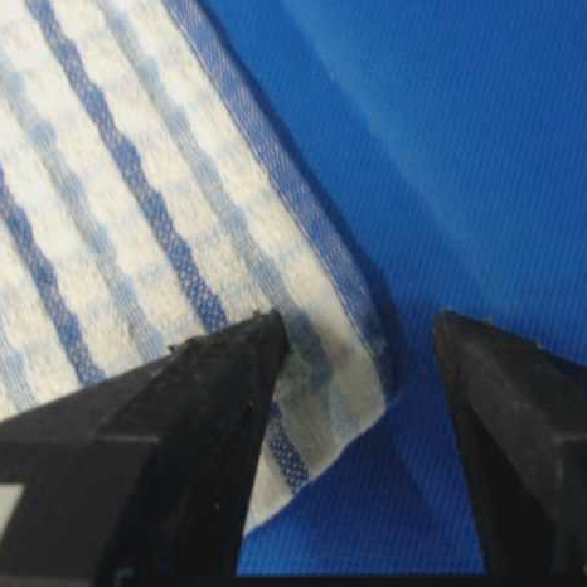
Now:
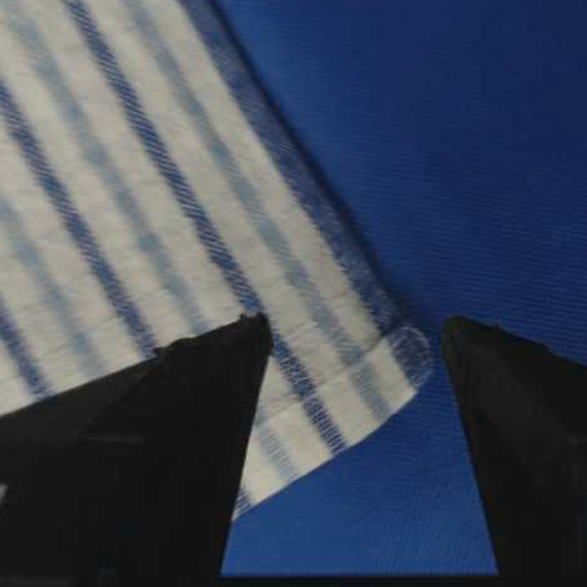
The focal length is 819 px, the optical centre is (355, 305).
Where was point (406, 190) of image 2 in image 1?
[499, 207]
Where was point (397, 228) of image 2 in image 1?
[490, 252]
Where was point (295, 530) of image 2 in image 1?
out of view
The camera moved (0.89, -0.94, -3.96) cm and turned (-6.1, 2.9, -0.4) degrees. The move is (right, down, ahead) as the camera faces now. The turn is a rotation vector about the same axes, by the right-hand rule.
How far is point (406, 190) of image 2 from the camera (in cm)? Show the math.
Same point in image 1: (499, 207)
Lens distortion: small
Without the rotation = (499, 207) rotated by (6.1, -2.9, 0.4) degrees = (460, 119)
Disparity in y = 119 - 190 = -71 px
Pixels from centre = 119 - 305 = -186 px
Depth = (focal length * move down - pixels from centre * move ahead) / disparity = (819 * (-0.94) - (-186) * (-3.96)) / (-71) = (-769.86 - 736.56) / (-71) = -1506.42 / (-71) = 21.2 cm
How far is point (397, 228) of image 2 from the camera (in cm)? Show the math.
Same point in image 1: (490, 252)
Lens distortion: small
Without the rotation = (490, 252) rotated by (6.1, -2.9, 0.4) degrees = (450, 165)
Disparity in y = 165 - 228 = -63 px
Pixels from centre = 165 - 305 = -140 px
Depth = (focal length * move down - pixels from centre * move ahead) / disparity = (819 * (-0.94) - (-140) * (-3.96)) / (-63) = (-769.86 - 554.4) / (-63) = -1324.26 / (-63) = 21.0 cm
